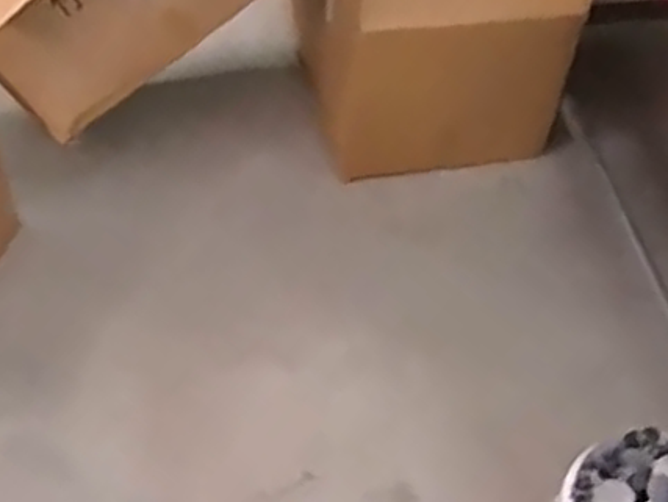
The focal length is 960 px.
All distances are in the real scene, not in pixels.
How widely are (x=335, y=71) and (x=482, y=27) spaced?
0.893ft

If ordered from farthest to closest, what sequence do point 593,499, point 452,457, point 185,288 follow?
point 185,288 → point 452,457 → point 593,499

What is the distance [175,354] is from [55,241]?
300 millimetres

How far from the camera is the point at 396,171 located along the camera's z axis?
1.876m

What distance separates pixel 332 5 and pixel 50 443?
875 mm

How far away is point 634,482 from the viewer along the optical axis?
1300 millimetres

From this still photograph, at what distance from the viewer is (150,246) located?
1.758 metres

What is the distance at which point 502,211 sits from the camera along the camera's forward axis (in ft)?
6.046

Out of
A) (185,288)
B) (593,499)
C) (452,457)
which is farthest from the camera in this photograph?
(185,288)

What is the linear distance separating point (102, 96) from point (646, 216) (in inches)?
39.96

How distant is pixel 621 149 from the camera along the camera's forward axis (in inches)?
73.69

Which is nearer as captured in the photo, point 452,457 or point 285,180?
point 452,457

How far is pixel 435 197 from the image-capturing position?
1.858 metres

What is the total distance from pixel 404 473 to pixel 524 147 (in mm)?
733

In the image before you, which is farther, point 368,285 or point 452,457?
point 368,285

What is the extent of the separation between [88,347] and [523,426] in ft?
2.434

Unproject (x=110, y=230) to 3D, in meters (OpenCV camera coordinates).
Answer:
(-0.399, -0.035, 1.755)

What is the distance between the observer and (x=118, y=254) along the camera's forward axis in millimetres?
1735

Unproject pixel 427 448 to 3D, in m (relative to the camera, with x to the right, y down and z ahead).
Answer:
(0.156, 0.327, 1.576)

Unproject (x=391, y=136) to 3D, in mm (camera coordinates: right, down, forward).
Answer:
(111, -214, 1823)

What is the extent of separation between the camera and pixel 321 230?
1792 millimetres

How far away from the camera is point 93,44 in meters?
1.577

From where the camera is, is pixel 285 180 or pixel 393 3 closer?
pixel 393 3
